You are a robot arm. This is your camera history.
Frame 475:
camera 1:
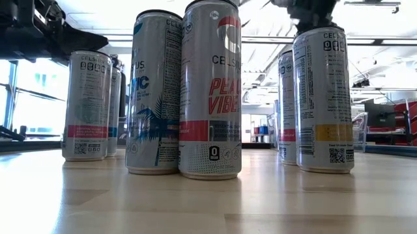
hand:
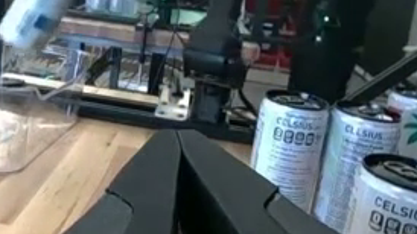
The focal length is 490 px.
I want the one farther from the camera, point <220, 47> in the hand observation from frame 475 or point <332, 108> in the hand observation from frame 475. Point <220, 47> in the hand observation from frame 475
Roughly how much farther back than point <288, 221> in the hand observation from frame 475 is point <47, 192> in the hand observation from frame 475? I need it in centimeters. Roughly 45.5 centimeters
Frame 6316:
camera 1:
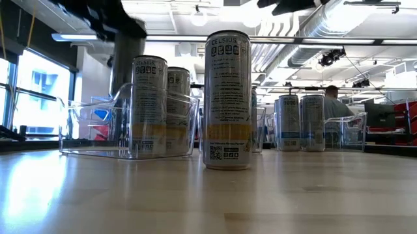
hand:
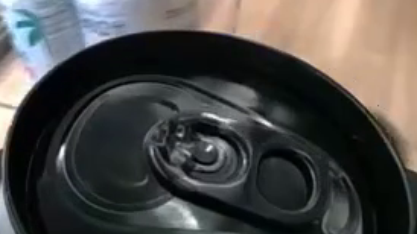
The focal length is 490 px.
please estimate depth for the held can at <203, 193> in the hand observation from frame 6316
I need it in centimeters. Roughly 7.2 centimeters
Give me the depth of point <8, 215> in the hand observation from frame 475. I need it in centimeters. Roughly 46.9 centimeters
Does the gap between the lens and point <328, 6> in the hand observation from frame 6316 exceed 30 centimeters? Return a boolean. True
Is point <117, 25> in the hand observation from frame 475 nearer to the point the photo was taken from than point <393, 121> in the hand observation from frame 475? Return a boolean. False
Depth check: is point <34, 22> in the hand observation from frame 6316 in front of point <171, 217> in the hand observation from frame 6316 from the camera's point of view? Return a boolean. False
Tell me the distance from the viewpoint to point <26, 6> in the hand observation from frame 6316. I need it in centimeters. Roughly 29.9 centimeters
